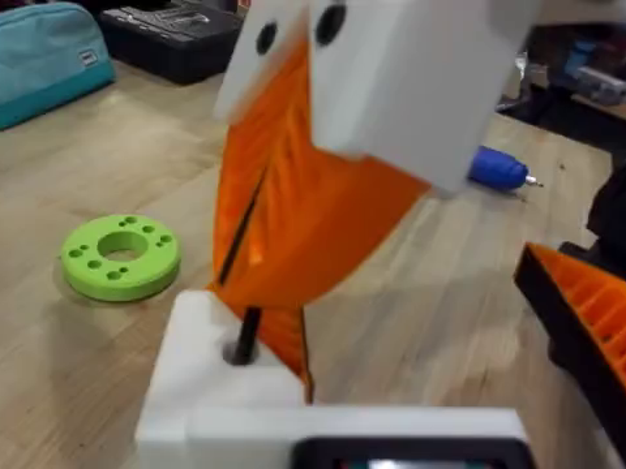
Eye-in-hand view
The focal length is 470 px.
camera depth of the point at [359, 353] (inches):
14
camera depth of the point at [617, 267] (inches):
16
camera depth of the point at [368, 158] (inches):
4
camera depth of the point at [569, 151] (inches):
32
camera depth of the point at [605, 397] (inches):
4
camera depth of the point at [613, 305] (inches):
4
